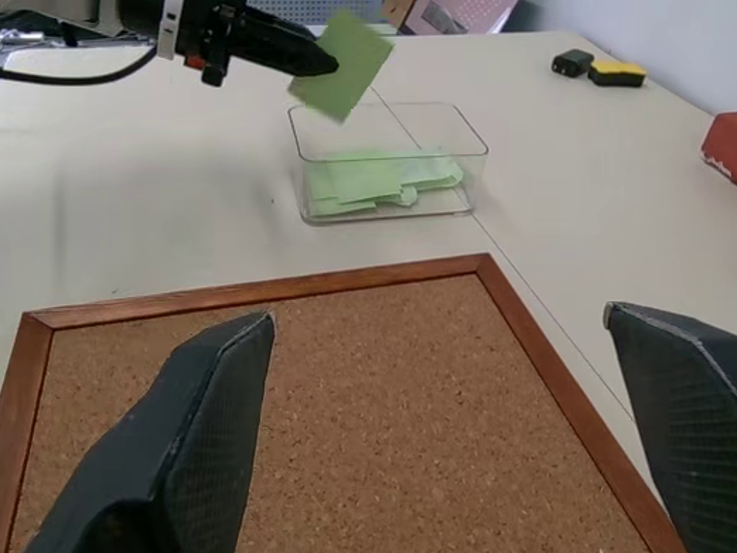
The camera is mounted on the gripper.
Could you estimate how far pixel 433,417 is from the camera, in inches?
11.3

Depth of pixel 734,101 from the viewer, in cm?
64.9

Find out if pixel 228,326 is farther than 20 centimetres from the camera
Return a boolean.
False

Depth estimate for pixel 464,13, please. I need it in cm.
108.8

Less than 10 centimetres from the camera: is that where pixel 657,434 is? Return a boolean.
True

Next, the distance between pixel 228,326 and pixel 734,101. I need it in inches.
29.9

